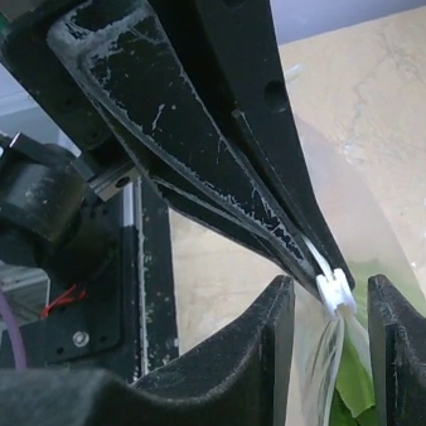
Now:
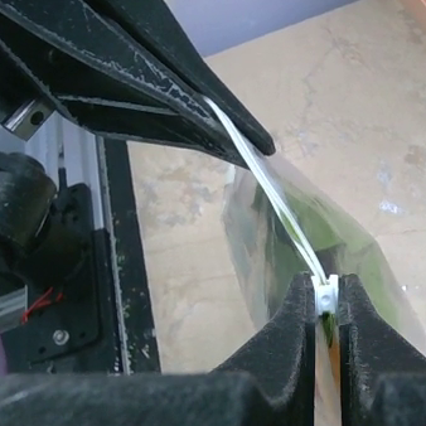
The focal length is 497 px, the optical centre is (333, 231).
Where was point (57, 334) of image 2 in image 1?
[77, 336]
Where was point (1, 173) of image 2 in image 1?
[41, 167]
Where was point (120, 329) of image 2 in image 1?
[141, 335]
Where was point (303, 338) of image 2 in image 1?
on the gripper
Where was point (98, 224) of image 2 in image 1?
[128, 221]
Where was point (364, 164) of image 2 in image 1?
[412, 187]
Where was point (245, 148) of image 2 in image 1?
moved
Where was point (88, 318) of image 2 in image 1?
[110, 321]
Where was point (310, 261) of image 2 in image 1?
moved
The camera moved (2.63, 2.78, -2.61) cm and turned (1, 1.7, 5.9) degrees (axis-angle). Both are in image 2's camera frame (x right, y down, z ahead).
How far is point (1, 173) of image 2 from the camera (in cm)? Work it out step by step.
Same point in image 1: (41, 167)
Lens distortion: too large to triangulate
Depth ≈ 38.2 cm
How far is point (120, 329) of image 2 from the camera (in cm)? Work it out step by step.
Same point in image 1: (141, 335)
Lens distortion: small
Without the rotation = (141, 335) rotated by (-1, -1.7, -5.9) degrees = (135, 366)
Parallax in y = 366 - 329 = 37 px
Pixels from centre = 366 - 231 = 135 px
Depth = (focal length · move down - pixels from centre · move ahead) / parallax = (497 · 2.78 - 135 · (-2.61)) / 37 = (1381.66 - (-352.35)) / 37 = 1734.01 / 37 = 46.9 cm
